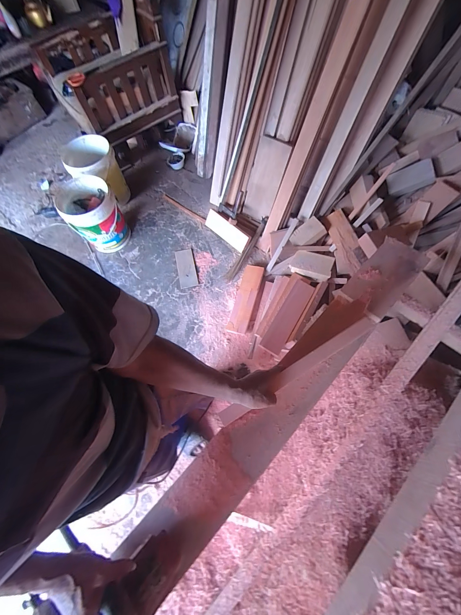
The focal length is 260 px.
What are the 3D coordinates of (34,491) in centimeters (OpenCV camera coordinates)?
(-16.4, 15.4, 21.3)

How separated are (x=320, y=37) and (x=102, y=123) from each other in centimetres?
132.7

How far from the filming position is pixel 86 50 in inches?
72.40

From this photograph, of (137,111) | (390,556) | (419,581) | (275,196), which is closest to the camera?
(419,581)

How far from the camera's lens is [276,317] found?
4.345ft

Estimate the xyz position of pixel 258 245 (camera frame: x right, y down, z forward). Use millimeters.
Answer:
(180, -394, 1625)

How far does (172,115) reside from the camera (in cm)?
187.6

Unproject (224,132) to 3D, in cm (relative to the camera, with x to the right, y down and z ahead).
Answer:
(-3.6, -112.2, 164.1)

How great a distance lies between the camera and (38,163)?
201.3 centimetres

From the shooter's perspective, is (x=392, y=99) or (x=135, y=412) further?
(x=392, y=99)

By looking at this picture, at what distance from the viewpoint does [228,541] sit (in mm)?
1052

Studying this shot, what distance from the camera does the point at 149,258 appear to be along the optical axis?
1652 millimetres

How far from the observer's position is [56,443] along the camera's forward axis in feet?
0.754

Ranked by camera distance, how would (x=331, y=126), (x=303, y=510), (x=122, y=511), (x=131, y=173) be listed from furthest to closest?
1. (x=131, y=173)
2. (x=331, y=126)
3. (x=122, y=511)
4. (x=303, y=510)

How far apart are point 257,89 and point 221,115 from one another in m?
0.344

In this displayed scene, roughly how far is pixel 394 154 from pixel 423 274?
757mm

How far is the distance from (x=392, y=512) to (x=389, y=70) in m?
1.660

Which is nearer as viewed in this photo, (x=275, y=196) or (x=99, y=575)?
(x=99, y=575)

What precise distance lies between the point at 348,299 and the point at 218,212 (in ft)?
3.682

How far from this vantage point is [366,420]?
2.713 feet

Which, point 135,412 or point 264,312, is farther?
point 264,312

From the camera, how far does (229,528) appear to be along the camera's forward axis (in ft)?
3.459

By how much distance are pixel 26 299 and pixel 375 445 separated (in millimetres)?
1138
